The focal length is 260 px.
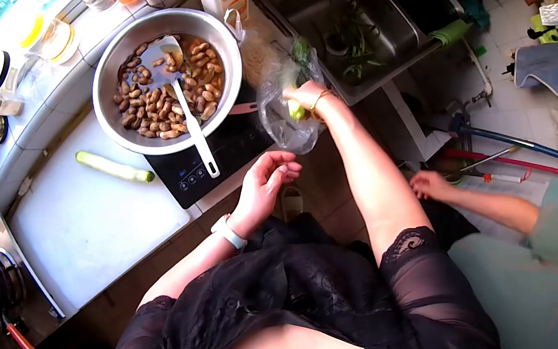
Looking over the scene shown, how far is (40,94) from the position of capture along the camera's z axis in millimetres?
428

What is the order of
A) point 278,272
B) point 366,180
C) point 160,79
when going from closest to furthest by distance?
point 278,272 < point 366,180 < point 160,79

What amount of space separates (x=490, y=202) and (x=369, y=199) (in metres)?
0.484

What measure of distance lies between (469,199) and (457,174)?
3.110 ft

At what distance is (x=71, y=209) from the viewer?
0.578 m

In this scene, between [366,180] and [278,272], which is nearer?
[278,272]

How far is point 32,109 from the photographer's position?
43.2 centimetres

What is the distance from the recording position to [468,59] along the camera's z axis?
927 mm

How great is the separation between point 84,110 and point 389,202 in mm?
747

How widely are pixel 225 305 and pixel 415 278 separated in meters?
0.213

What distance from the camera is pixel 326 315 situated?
239mm

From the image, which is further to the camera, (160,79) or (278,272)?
(160,79)

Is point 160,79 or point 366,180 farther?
point 160,79

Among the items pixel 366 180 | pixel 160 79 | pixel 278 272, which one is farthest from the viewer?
pixel 160 79

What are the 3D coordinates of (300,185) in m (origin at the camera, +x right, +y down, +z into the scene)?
(0.116, 0.058, 1.400)

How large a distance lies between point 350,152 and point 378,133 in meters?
1.421

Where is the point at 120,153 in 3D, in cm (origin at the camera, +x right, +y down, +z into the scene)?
(-39.2, -6.0, 56.7)

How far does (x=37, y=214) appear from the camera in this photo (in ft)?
1.830

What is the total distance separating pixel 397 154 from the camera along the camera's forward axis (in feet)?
5.306

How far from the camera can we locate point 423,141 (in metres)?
1.236

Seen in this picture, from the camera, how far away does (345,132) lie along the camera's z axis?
41.3 centimetres

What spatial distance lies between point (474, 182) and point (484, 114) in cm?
40.2

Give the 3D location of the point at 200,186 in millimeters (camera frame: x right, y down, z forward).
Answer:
(-182, 26, 589)
